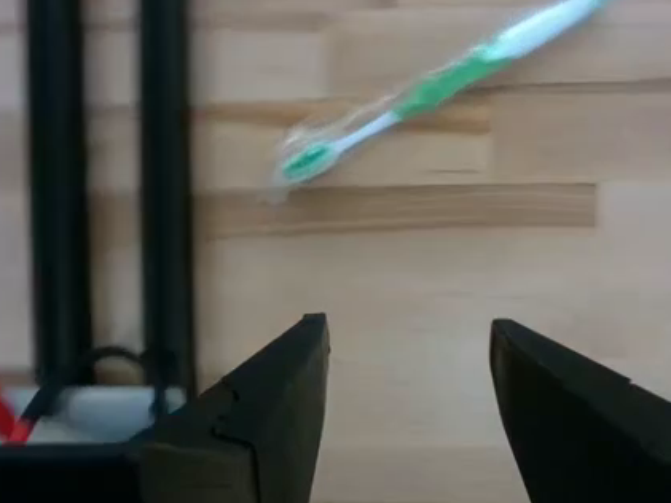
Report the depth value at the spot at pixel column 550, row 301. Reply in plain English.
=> The spot at pixel column 550, row 301 appears at a camera distance of 10 inches.
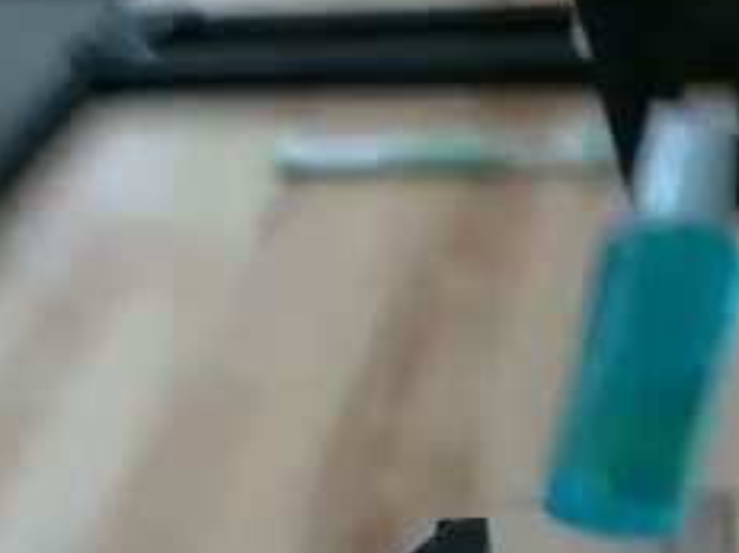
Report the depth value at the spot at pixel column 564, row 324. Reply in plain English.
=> The spot at pixel column 564, row 324 appears at a camera distance of 16 inches.
